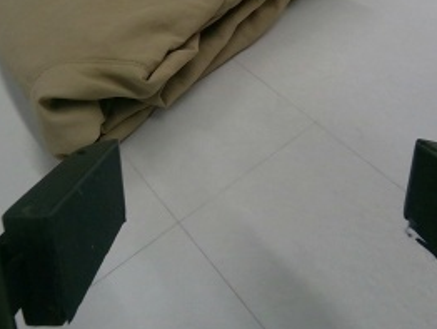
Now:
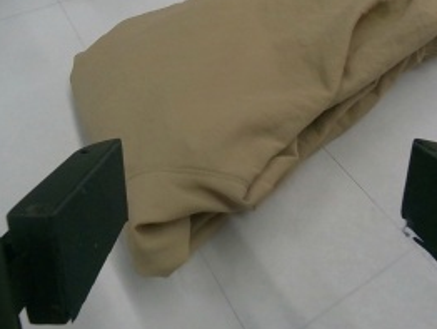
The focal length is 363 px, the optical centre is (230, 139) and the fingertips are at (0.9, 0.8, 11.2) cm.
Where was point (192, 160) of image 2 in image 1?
[93, 52]
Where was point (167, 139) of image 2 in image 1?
[72, 42]
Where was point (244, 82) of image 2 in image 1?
out of view
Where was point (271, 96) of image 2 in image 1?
[167, 1]
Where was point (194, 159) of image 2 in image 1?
[95, 51]
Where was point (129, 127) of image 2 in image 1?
[37, 38]
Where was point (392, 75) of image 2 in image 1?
out of view
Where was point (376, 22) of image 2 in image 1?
out of view
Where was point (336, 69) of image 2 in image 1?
out of view
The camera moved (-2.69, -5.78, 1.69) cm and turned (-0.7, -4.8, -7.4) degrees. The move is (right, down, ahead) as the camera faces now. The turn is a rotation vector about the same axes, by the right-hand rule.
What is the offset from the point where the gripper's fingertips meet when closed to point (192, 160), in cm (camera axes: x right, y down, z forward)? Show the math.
Match in image 1: (93, 52)
Lens distortion: small
Corrected for the turn = (93, 52) rotated by (0.7, 4.8, 7.4) degrees = (138, 35)
Disparity in y = 35 - 160 = -125 px
Pixels from centre = 35 - 139 = -104 px
Depth = (focal length · move down - pixels from centre · move ahead) / disparity = (363 · (-5.78) - (-104) · 1.69) / (-125) = (-2098.14 - (-175.76)) / (-125) = -1922.38 / (-125) = 15.4 cm
Right of the camera = (x - centre x) · depth / focal length = (192 - 230) · 15.4 / 363 = -1.6 cm
Down from the camera = (y - centre y) · depth / focal length = (160 - 139) · 15.4 / 363 = 0.9 cm
Offset = (right, down, depth) - fingertips = (-1.6, 0.9, 15.4) - (0.9, 0.8, 11.2) = (-2.5, 0.1, 4.2) cm
Between the fingers? no
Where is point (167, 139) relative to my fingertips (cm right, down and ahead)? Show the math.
Match in image 1: (72, 42)
Lens distortion: small
Corrected for the turn = (72, 42) rotated by (0.7, 4.8, 7.4) degrees = (120, 23)
Disparity in y = 23 - 139 = -116 px
Pixels from centre = 23 - 139 = -116 px
Depth = (focal length · move down - pixels from centre · move ahead) / disparity = (363 · (-5.78) - (-116) · 1.69) / (-116) = (-2098.14 - (-196.04)) / (-116) = -1902.1 / (-116) = 16.4 cm
Right of the camera = (x - centre x) · depth / focal length = (167 - 230) · 16.4 / 363 = -2.8 cm
Down from the camera = (y - centre y) · depth / focal length = (139 - 139) · 16.4 / 363 = 0.0 cm
Offset = (right, down, depth) - fingertips = (-2.8, 0.0, 16.4) - (0.9, 0.8, 11.2) = (-3.7, -0.8, 5.2) cm
Between the fingers? no
